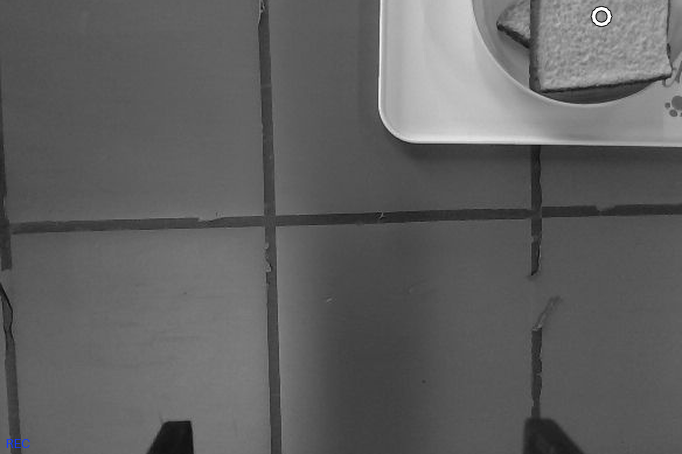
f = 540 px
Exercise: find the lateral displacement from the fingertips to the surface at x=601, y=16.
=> 22.5cm to the right
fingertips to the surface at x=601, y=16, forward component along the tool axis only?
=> 31.6cm
